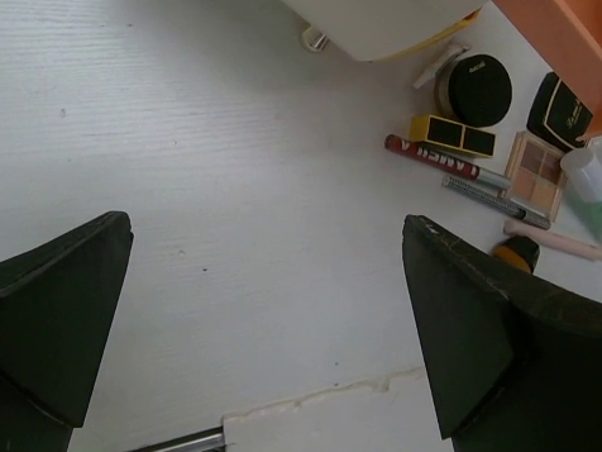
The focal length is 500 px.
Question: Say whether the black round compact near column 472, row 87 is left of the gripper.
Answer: no

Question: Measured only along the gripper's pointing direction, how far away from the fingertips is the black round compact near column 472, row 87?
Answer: 23.6cm

